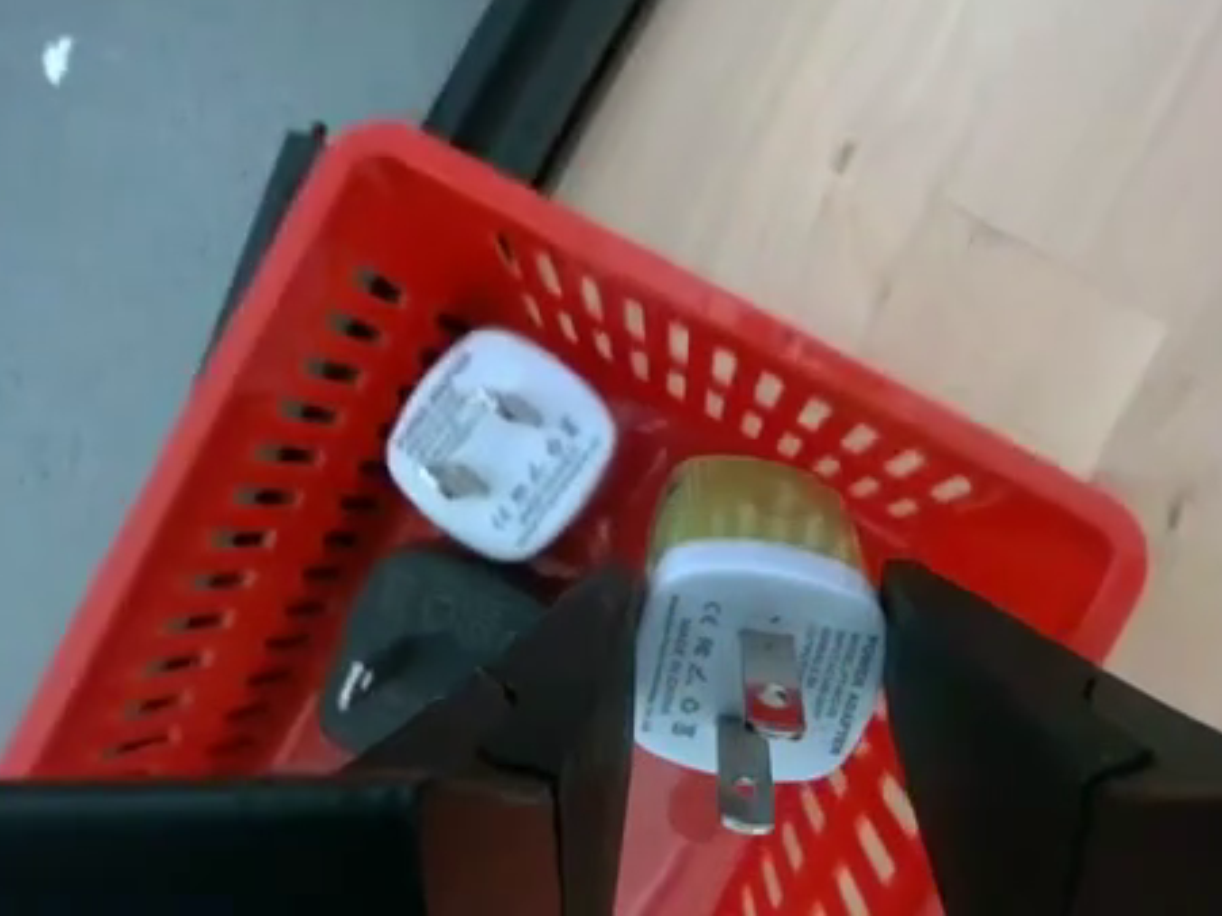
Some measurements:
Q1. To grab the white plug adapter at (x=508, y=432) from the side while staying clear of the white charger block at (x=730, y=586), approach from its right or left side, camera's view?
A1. left

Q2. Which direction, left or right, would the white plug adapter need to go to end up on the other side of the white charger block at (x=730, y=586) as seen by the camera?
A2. right

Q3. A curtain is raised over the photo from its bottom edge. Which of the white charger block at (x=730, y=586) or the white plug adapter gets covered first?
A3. the white charger block

